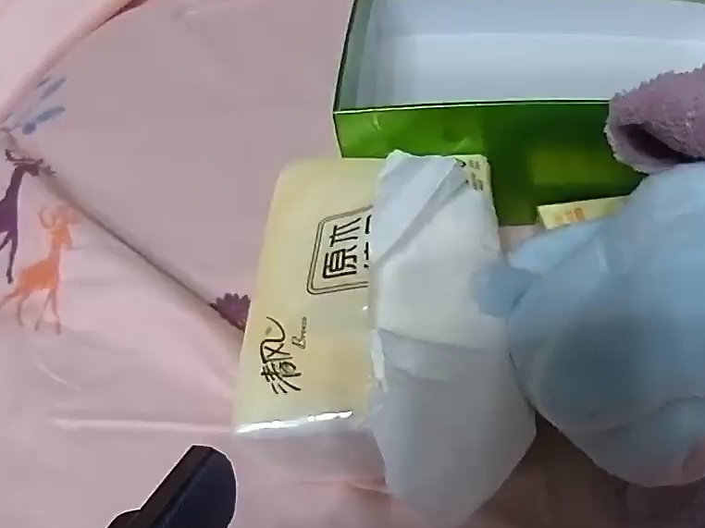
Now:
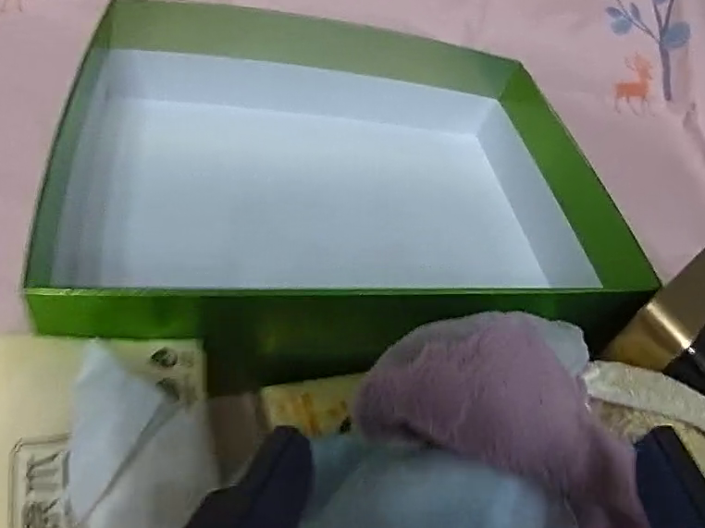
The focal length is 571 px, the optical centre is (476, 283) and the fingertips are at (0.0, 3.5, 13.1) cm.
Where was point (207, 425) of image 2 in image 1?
[493, 213]
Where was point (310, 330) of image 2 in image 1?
[576, 168]
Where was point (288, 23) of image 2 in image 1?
out of view
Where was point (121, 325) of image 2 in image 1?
[416, 142]
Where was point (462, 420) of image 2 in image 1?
[694, 116]
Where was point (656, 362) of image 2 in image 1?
out of view
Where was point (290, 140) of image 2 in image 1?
[546, 54]
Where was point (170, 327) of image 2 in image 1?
[459, 144]
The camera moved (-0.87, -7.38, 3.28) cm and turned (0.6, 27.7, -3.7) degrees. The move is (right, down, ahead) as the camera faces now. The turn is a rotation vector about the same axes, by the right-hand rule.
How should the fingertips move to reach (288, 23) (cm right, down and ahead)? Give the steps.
In image 1: out of view, so can't triangulate
Depth ≈ 29.2 cm
Right of the camera ≈ -10.9 cm
Down from the camera ≈ -15.0 cm
Offset = (right, down, depth) - fingertips = (-10.9, -15.0, 29.2) - (0.0, 3.5, 13.1) = (-10.9, -18.5, 16.1) cm
If I closed now, would that point be between the fingertips? no
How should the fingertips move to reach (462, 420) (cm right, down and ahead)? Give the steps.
In image 1: (694, 116)
Lens distortion: large, but it mostly cancels out here
With the camera's turn undone = (694, 116) rotated by (-0.6, -27.7, 3.7) degrees = (417, 138)
Shift in y = 138 - 420 = -282 px
Pixels from centre = 138 - 283 = -145 px
Depth = (focal length × move down - pixels from centre × move ahead) / shift = (571 × (-7.38) - (-145) × 3.28) / (-282) = (-4213.98 - (-475.6)) / (-282) = -3738.38 / (-282) = 13.3 cm
Right of the camera = (x - centre x) × depth / focal length = (462 - 476) × 13.3 / 571 = -0.3 cm
Down from the camera = (y - centre y) × depth / focal length = (420 - 283) × 13.3 / 571 = 3.2 cm
Offset = (right, down, depth) - fingertips = (-0.3, 3.2, 13.3) - (0.0, 3.5, 13.1) = (-0.3, -0.3, 0.2) cm
If I closed now, would that point be between the fingertips? yes
